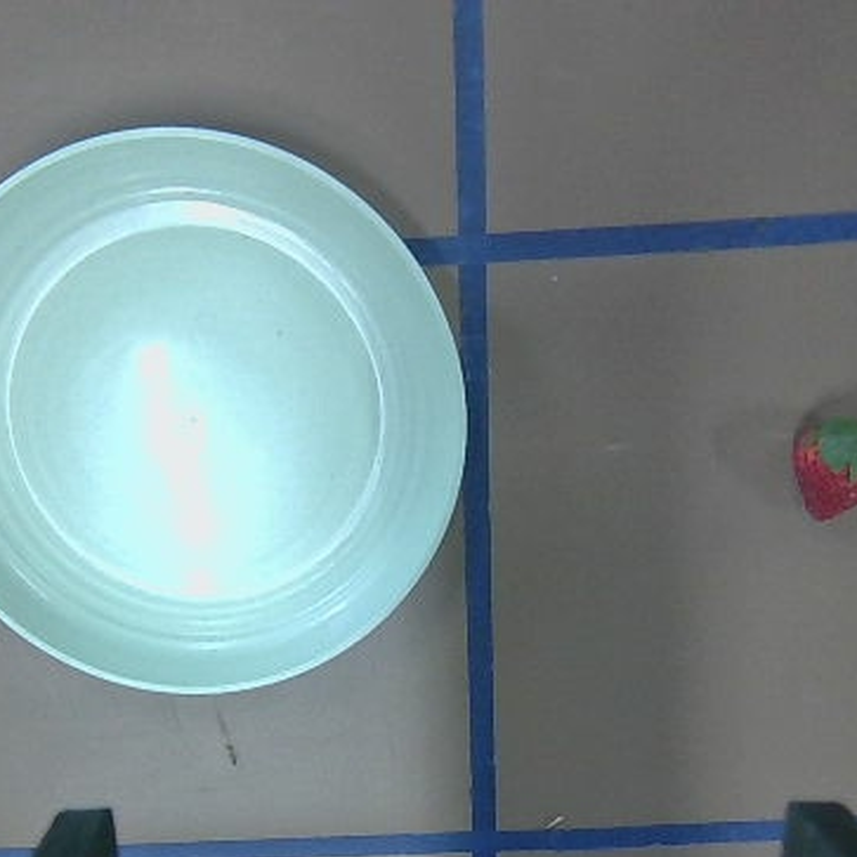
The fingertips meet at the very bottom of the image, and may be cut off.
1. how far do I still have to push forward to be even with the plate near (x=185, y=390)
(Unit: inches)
9.8 inches
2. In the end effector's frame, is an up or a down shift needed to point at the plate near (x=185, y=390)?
up
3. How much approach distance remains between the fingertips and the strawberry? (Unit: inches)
9.3 inches
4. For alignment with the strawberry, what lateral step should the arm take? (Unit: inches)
5.7 inches right
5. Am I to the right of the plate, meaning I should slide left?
yes
